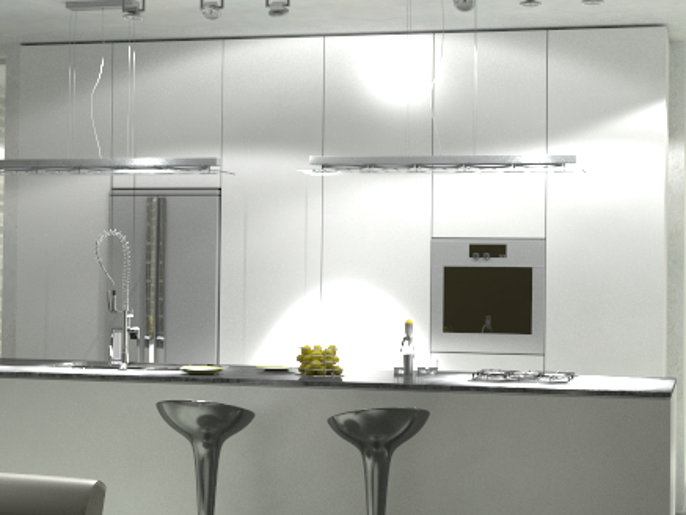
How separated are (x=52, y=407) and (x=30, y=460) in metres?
0.30

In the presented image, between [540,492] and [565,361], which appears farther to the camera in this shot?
[565,361]

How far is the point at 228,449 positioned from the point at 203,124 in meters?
2.76

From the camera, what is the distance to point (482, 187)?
27.8 feet

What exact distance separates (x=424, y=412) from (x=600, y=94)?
300cm

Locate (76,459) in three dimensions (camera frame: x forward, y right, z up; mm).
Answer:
(7067, -1346, -1018)

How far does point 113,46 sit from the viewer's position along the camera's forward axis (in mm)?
9104

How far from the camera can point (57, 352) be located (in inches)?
361

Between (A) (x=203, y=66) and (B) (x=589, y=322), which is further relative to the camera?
(A) (x=203, y=66)

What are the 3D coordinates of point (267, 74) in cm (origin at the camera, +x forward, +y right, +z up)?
(883, -48, 116)

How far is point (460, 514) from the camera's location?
258 inches

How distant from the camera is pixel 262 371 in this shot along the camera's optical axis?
7.33 meters

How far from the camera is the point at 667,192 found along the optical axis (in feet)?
28.6

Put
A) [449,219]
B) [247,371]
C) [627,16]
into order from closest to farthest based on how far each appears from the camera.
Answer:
[247,371], [627,16], [449,219]

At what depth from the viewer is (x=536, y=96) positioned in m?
8.39

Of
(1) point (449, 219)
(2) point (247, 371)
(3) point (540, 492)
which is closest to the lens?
(3) point (540, 492)

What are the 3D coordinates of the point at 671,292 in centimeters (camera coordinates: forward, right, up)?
(879, 208, -22)

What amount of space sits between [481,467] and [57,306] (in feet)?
12.2

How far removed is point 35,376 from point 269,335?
2.01m

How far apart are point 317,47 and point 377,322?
1764 mm

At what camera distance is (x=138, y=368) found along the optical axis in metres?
7.83

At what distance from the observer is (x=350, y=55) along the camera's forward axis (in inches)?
342

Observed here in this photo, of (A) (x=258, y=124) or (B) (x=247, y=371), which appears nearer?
(B) (x=247, y=371)
